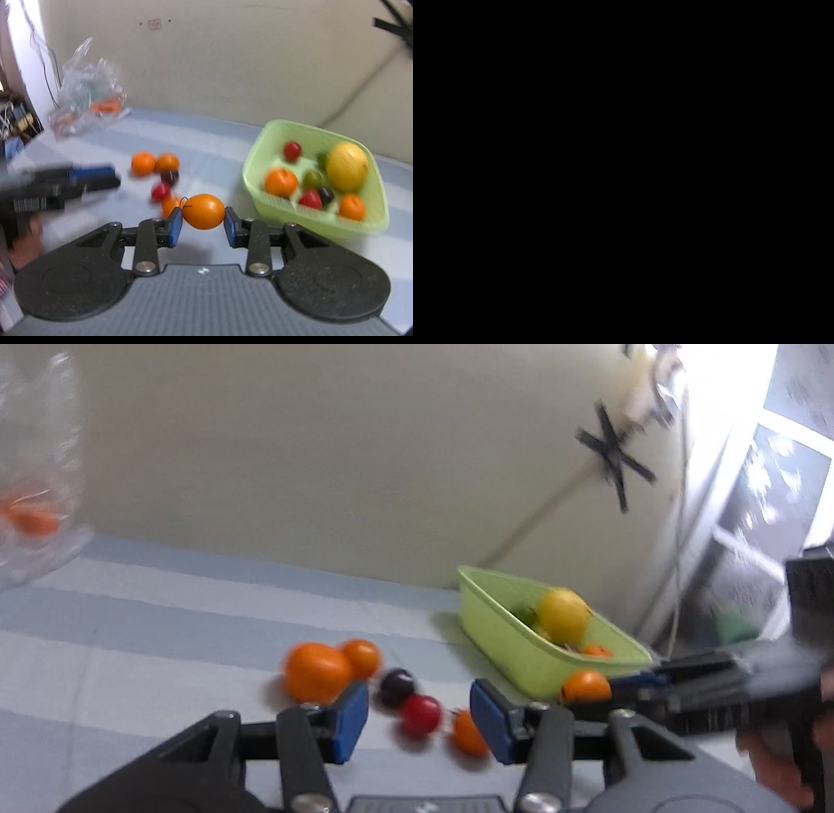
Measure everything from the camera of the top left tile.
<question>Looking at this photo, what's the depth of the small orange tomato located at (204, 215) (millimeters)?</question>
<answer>approximately 130 millimeters</answer>
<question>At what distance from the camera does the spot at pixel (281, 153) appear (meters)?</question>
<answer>approximately 0.295 meters</answer>
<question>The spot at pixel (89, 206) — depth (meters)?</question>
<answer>approximately 0.229 meters</answer>
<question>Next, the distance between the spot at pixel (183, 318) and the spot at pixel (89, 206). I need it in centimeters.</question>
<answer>approximately 24.7 centimeters</answer>
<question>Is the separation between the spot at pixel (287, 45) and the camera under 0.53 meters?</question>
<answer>yes</answer>
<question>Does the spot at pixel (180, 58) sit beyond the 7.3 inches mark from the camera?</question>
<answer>yes</answer>
